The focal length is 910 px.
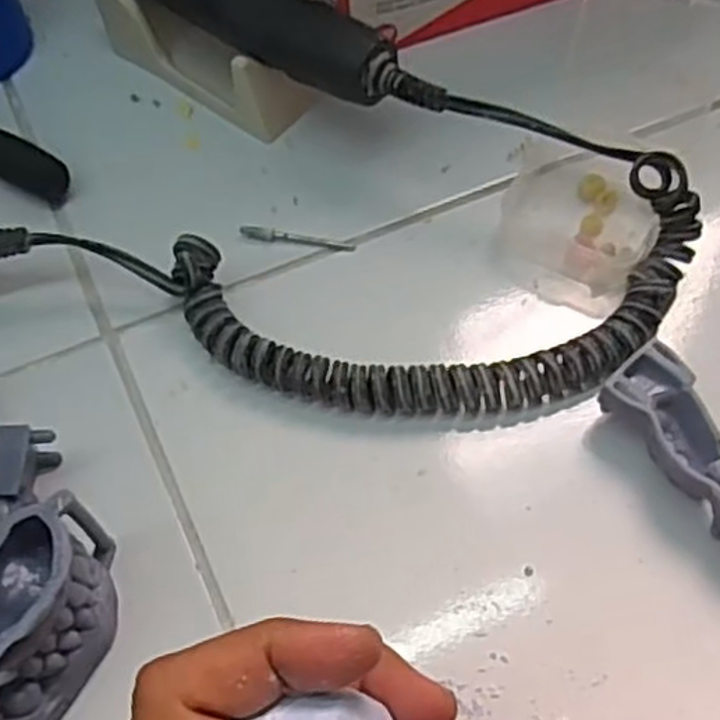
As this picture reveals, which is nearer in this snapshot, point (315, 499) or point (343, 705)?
point (343, 705)

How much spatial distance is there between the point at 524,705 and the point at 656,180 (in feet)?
0.62

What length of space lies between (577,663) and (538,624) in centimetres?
1.7

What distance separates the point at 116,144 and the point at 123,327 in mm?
90

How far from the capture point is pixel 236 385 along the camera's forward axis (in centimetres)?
32.8

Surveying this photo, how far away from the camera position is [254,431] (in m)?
0.32

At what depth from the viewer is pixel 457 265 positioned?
13.79 inches

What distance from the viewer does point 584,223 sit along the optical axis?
0.35 m

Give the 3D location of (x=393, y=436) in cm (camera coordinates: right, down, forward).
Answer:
(1.2, 2.7, 31.4)

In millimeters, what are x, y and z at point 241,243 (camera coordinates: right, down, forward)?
(-44, -43, 354)

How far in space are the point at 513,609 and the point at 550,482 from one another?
0.152ft

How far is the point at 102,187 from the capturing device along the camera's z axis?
1.232 ft

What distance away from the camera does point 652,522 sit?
291mm

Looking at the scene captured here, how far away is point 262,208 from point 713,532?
0.678 feet

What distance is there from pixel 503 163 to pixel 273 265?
0.337ft

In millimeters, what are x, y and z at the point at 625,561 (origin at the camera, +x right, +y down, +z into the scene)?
(86, 65, 284)

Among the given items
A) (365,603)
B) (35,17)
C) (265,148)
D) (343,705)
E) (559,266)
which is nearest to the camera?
(343,705)

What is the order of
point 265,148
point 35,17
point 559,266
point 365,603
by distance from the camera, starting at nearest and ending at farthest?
point 365,603
point 559,266
point 265,148
point 35,17

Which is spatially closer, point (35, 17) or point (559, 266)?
point (559, 266)

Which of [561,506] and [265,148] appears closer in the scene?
[561,506]

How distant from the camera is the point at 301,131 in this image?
1.265 ft

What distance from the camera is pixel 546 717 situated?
0.26 m

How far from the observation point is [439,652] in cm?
27.2
